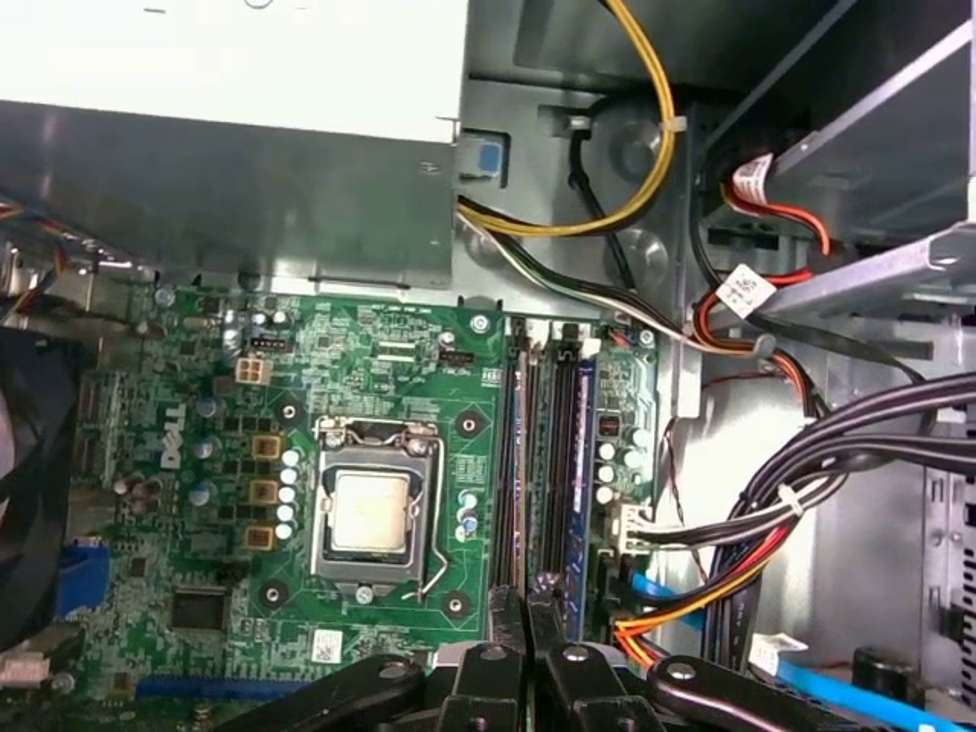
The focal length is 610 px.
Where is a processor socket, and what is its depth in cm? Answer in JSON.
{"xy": [374, 511], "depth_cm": 24.5}
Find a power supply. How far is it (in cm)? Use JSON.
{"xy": [231, 92], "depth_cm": 11.6}
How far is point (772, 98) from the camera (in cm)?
21.7
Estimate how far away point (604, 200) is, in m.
0.278
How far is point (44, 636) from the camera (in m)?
0.226
